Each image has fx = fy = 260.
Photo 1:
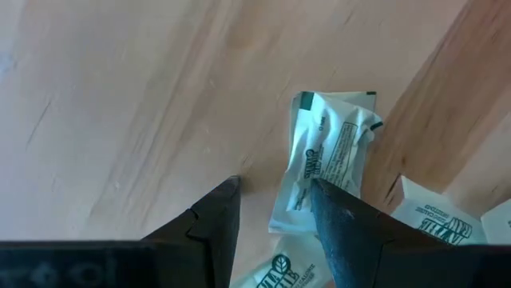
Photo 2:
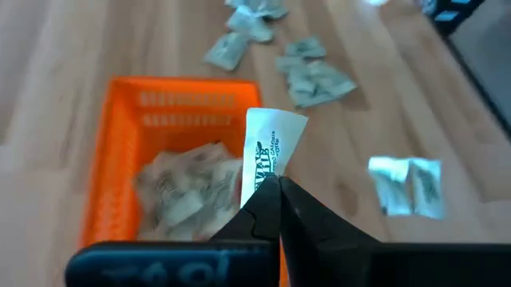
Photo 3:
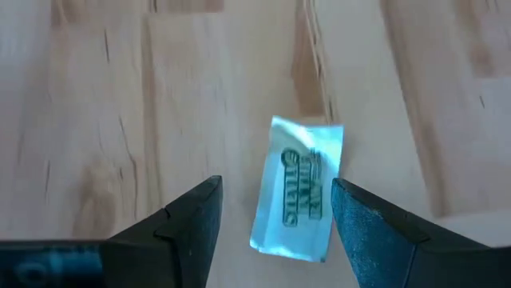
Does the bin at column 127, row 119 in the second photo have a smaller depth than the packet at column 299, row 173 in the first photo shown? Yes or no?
No
